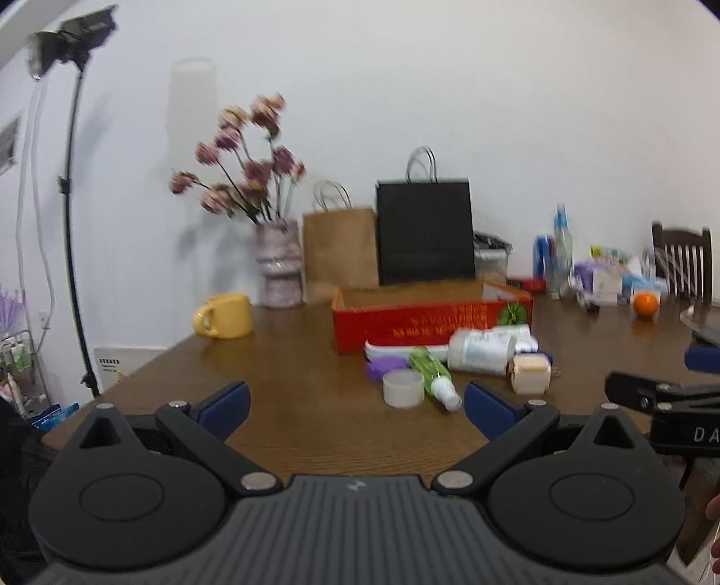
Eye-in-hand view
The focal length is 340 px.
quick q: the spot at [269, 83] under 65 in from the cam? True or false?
true

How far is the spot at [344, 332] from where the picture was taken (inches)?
19.9 in

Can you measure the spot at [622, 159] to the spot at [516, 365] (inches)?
44.7 in

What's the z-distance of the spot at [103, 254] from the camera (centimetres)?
102.1 cm

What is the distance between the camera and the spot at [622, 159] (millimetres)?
877 mm

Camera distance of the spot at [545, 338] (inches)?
20.0 in

